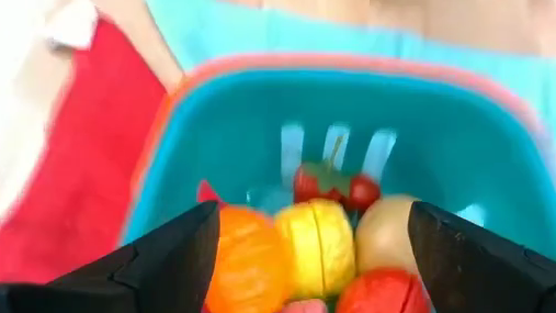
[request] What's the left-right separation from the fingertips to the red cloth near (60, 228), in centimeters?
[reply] Something like 15.4 centimeters to the left.
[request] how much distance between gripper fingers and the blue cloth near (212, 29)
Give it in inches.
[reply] 9.6 inches in a straight line.
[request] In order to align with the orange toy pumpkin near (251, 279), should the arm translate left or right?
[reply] Confirmed: left.
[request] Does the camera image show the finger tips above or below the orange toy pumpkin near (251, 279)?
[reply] In the camera image, the finger tips are above the orange toy pumpkin near (251, 279).
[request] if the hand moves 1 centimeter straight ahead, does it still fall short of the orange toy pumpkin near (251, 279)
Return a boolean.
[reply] true
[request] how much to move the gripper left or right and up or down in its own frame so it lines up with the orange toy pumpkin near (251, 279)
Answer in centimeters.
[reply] It's 2.4 centimeters to the left and 4.4 centimeters down in the gripper's frame.
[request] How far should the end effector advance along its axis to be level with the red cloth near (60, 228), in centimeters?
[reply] I'd say 10.0 centimeters.
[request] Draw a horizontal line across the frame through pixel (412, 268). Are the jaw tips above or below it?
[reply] In the frame, the jaw tips are above pixel (412, 268).
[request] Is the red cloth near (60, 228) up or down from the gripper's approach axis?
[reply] For pointing at the red cloth near (60, 228), the required vertical shift in the gripper's own frame is down.
